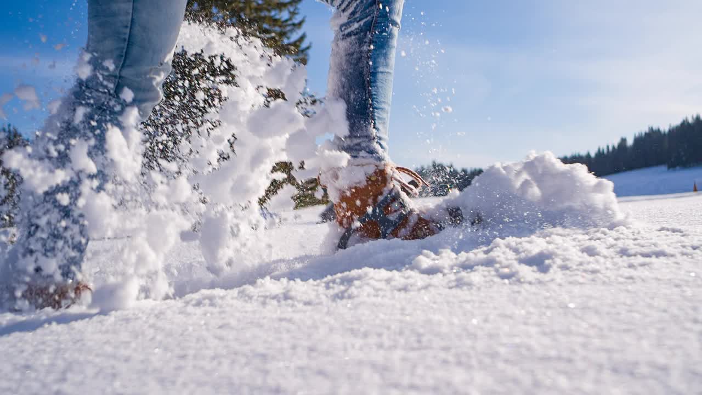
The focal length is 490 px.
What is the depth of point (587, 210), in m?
0.815
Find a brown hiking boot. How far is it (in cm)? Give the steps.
Position in the image: (378, 203)
Edges: (320, 182), (441, 225)
Apparent size = sqrt((441 - 320)^2 + (225 - 182)^2) = 128 px
Actual size: about 23.0 cm
Distance from the camera = focal length * actual size / apparent size = 490 * 23.0 / 128 = 88.0 cm
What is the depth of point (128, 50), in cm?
69.7
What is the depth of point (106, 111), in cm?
68.9
